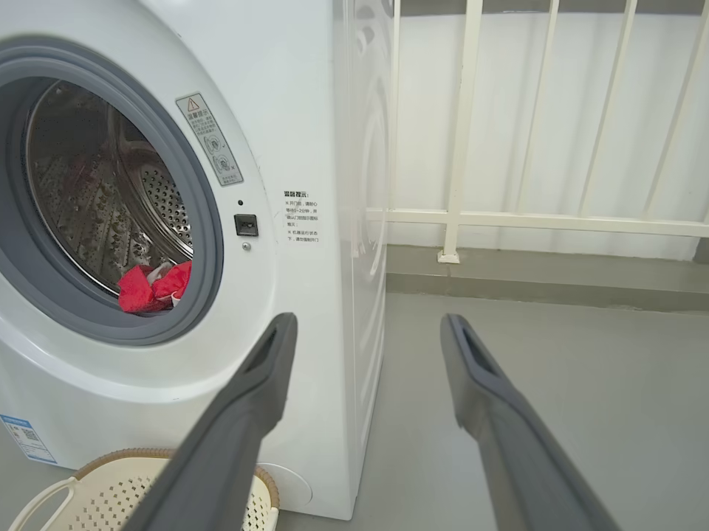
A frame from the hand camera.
How far is the white railing at x=594, y=222 away from the spot at x=489, y=322?
Options: 12.4 centimetres | 49.3 centimetres | 24.8 centimetres | 6.2 centimetres
49.3 centimetres
Estimate how far the spot at x=673, y=262 lies from the spot at x=218, y=470 in the physical scene.
Options: 164.2 centimetres | 293.0 centimetres
164.2 centimetres
Please give distance of the spot at x=32, y=161 from the spot at x=443, y=280.
Options: 189.0 centimetres | 102.2 centimetres
102.2 centimetres
Checking: how far is the spot at x=591, y=235 from the spot at x=581, y=348?
Options: 218.2 centimetres | 109.0 centimetres | 54.4 centimetres
54.4 centimetres
Give me the range from the camera to the spot at x=581, y=348.
Options: 63.7 centimetres | 91.9 centimetres | 191.5 centimetres | 132.7 centimetres
91.9 centimetres
Tell me how far into the scene the white railing at x=594, y=222 sits, measured from the camera.
Options: 115.5 centimetres | 356.7 centimetres | 626.8 centimetres | 203.0 centimetres
115.5 centimetres
How much distance separates the camera from the spot at x=32, y=161?
Options: 22.4 centimetres | 48.3 centimetres
48.3 centimetres
